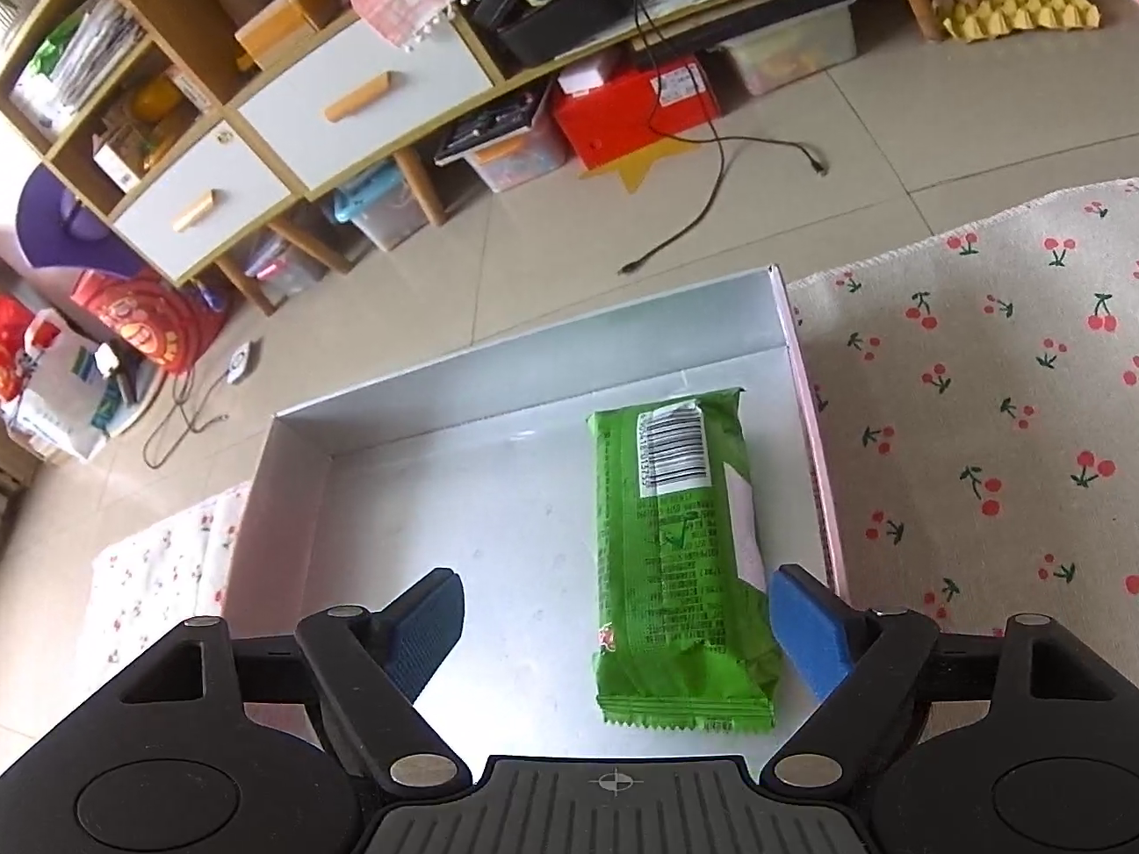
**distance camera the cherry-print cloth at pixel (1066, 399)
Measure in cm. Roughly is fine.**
19

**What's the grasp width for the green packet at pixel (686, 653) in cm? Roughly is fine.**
5

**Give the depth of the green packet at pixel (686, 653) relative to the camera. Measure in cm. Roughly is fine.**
17

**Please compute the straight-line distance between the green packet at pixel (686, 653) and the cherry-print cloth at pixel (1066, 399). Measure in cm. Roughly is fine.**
16

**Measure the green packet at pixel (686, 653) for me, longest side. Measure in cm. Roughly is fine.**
10

